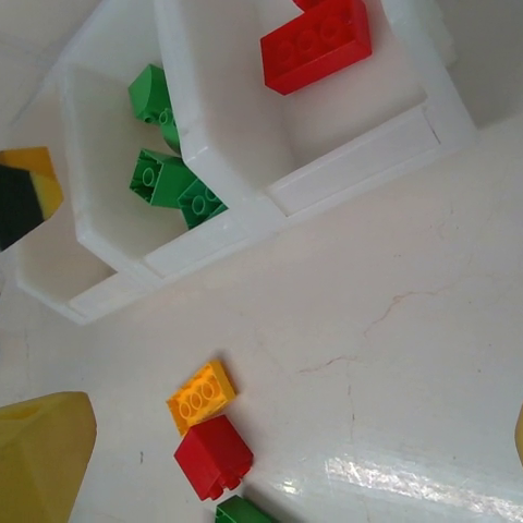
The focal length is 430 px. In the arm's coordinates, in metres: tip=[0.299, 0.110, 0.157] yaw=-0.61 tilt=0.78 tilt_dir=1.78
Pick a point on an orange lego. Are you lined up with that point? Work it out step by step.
Orange lego: at (208, 391)
Going straight down, the gripper lands at: (476, 339)
Offset right in the image ≈ -0.187 m
Offset up in the image ≈ -0.054 m
Image right, in the arm's axes = (cos(yaw), sin(yaw)) = (cos(-0.61), sin(-0.61)) = (0.820, -0.573)
Image up, in the arm's axes = (-sin(yaw), cos(yaw)) = (0.573, 0.820)
Move = offset right × image right + offset up × image up = -0.187 × (0.820, -0.573) + (-0.054) × (0.573, 0.820) = (-0.184, 0.063) m
New position = tip + move = (0.299, 0.110) + (-0.184, 0.063) = (0.115, 0.173) m
Distance to move = √((-0.184)² + 0.063²) = 0.194 m
Lined up (within 0.02 m)? 0.194 ≥ 0.02, so no
